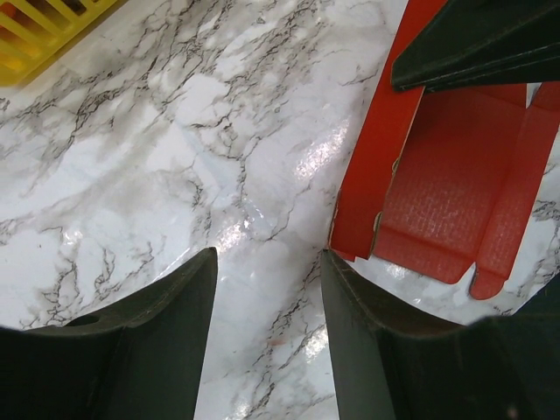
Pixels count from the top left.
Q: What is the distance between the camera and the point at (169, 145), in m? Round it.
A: 0.25
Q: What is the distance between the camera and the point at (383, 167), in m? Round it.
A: 0.15
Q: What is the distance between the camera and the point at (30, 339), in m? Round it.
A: 0.04
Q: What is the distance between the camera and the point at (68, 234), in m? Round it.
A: 0.24
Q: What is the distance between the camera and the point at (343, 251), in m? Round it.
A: 0.15
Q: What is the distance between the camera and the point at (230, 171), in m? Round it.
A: 0.24
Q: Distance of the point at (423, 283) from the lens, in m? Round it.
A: 0.23
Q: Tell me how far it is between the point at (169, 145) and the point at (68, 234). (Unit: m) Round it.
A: 0.10
